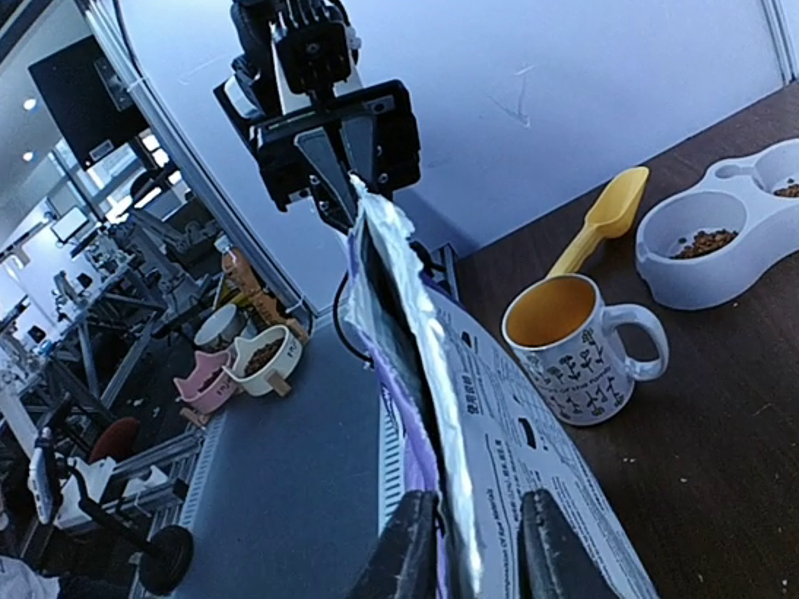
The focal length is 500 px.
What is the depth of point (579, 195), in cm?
83.1
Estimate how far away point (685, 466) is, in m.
0.35
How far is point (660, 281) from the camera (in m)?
0.50
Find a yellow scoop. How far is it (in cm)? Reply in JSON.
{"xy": [609, 219], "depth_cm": 61.8}
